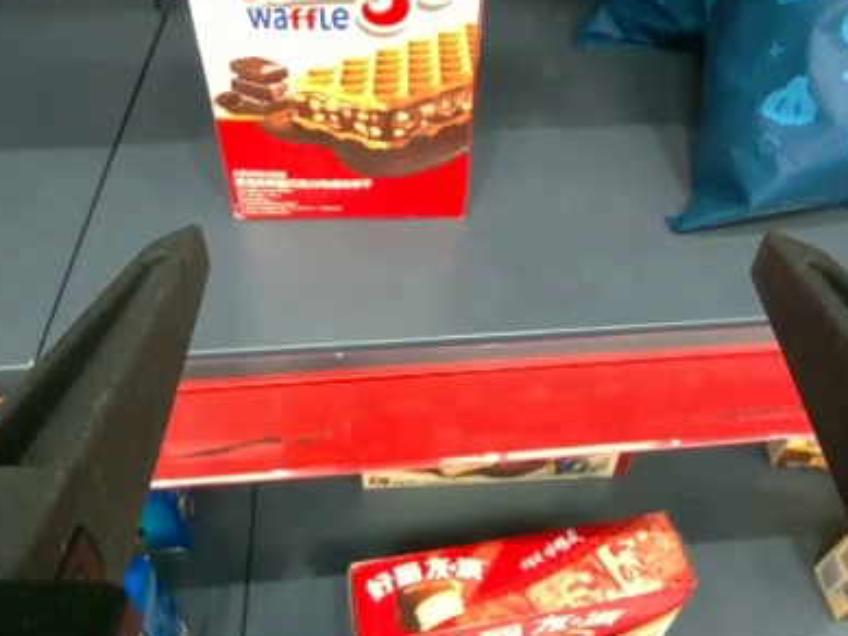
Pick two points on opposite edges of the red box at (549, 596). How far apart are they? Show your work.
Physical size ≈ 24.6 cm
Opposite edges: (352, 629), (694, 572)
Size in pixels = √((694 - 352)² + (629 - 572)²) = 347 px
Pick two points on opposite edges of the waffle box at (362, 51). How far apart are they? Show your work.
Physical size ≈ 9.7 cm
Opposite edges: (199, 51), (478, 51)
Size in pixels = 478 - 199 = 279 px
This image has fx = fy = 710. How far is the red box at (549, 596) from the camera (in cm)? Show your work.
Depth = focal length · physical size / size in pixels = 710 · 24.6 / 347 = 50.3 cm
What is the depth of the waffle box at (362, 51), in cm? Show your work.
Depth = focal length · physical size / size in pixels = 710 · 9.7 / 279 = 24.7 cm
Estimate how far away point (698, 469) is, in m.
0.710
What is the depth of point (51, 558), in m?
0.069
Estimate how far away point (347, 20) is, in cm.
24.1
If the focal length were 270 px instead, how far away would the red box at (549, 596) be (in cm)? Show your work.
Depth = focal length · physical size / size in pixels = 270 · 24.6 / 347 = 19.1 cm
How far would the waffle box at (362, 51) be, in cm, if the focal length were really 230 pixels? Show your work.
Depth = focal length · physical size / size in pixels = 230 · 9.7 / 279 = 8.0 cm
